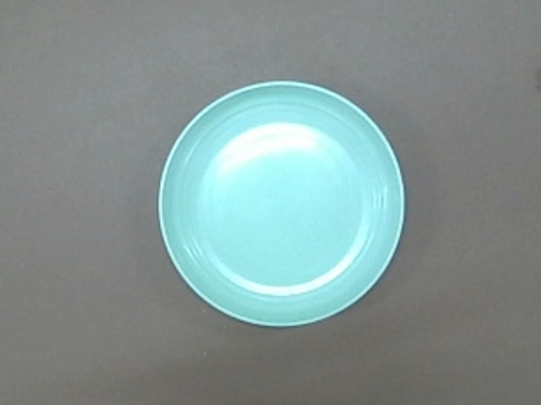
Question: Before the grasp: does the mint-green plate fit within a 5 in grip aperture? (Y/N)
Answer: N

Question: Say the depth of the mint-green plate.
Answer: about 22.3 in

